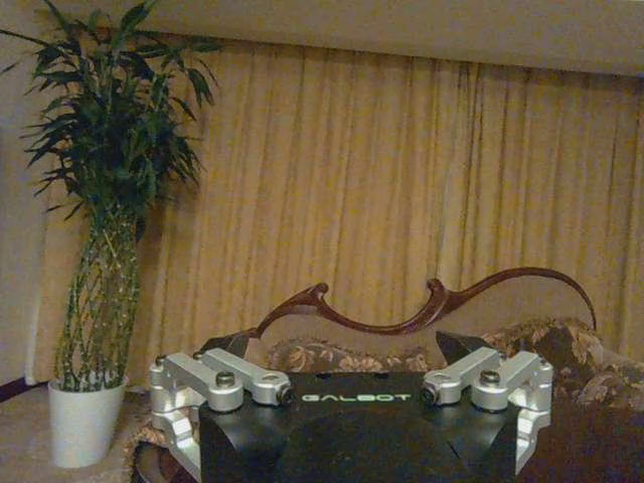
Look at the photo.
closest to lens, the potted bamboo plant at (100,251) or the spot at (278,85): The potted bamboo plant at (100,251).
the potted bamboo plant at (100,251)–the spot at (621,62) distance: 3.00 m.
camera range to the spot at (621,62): 2.27 m.
